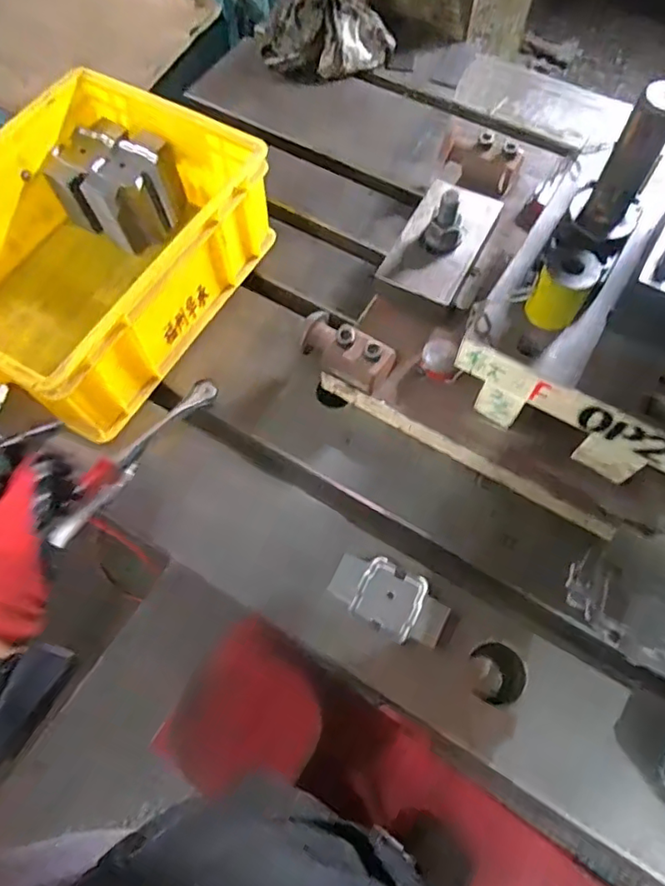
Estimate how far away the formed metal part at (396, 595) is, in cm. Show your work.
Edges: (335, 570), (444, 628)
Actual span across the view ~ 10.9 cm
Span in pixels = sqrt((444 - 335)**2 + (628 - 570)**2) = 123 px
Focal length ~ 560 px
Distance = focal length * actual span / span in pixels = 560 * 10.9 / 123 = 49.6 cm
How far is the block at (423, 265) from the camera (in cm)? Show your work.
Edges: (468, 190), (409, 294)
Actual span across the view ~ 12.0 cm
Span in pixels = sqrt((468 - 409)**2 + (294 - 190)**2) = 120 px
Distance = focal length * actual span / span in pixels = 560 * 12.0 / 120 = 56.0 cm
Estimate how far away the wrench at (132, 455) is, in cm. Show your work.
Edges: (50, 541), (211, 381)
Actual span across the view ~ 22.9 cm
Span in pixels = sqrt((211 - 50)**2 + (541 - 381)**2) = 227 px
Distance = focal length * actual span / span in pixels = 560 * 22.9 / 227 = 56.5 cm
